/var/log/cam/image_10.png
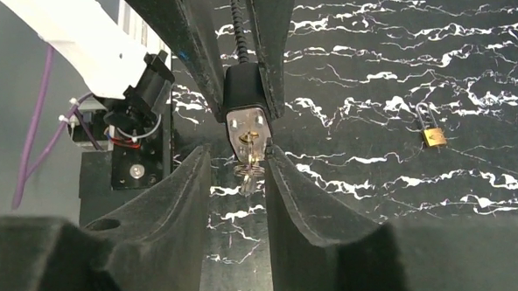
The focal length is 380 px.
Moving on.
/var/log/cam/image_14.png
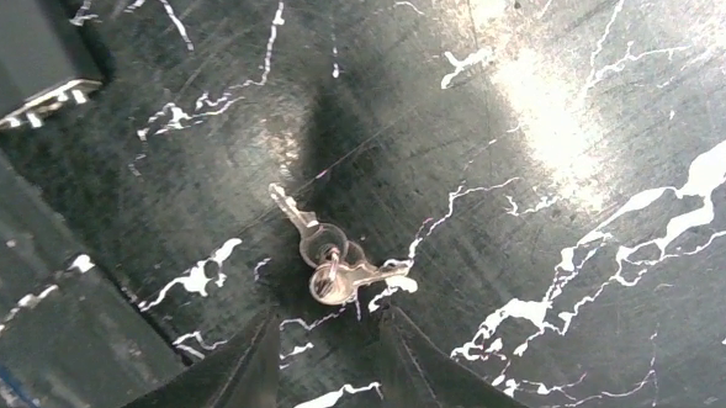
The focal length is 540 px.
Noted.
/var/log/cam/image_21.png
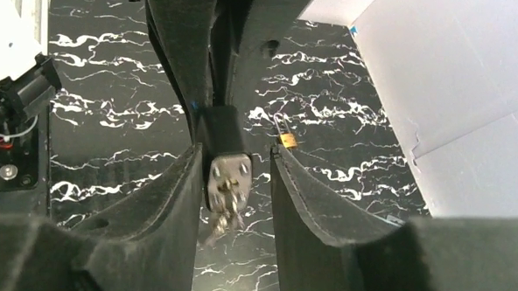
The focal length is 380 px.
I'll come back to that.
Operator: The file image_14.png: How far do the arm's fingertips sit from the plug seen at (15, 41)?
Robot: 11.2 centimeters
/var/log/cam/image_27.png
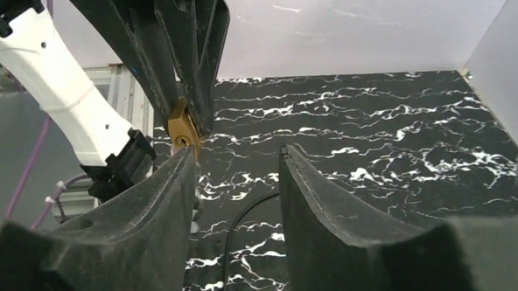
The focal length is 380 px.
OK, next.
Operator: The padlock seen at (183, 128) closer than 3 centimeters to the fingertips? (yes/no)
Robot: no
